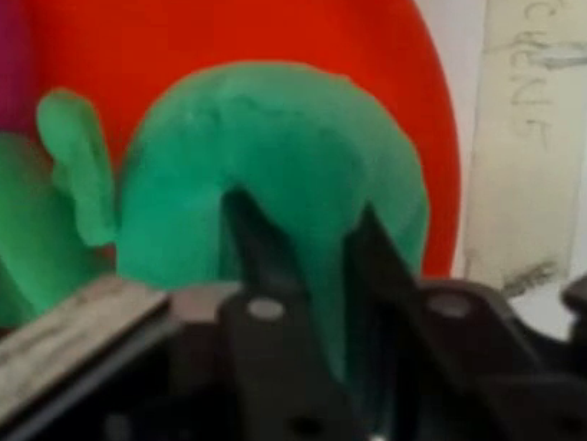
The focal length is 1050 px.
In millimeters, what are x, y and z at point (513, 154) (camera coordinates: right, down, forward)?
(51, -16, 262)

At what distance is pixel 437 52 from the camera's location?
9.04 inches

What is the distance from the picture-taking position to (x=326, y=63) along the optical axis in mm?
249

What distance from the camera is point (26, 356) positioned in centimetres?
11.5

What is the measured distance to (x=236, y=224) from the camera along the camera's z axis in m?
0.160

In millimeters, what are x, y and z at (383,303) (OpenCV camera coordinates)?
(11, 11, 139)

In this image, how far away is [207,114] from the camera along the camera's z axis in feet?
0.581

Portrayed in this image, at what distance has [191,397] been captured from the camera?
0.122 m

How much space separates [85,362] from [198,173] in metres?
0.065

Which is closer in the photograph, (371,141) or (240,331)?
(240,331)

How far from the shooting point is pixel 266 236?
15.4 cm

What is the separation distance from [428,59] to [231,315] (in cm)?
11.8

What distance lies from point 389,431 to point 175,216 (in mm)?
56

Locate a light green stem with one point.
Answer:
[15, 211]

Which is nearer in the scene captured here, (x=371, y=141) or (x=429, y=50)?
(x=371, y=141)

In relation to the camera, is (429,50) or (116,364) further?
(429,50)

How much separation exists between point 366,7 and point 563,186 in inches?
2.60

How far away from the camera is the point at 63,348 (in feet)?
0.380
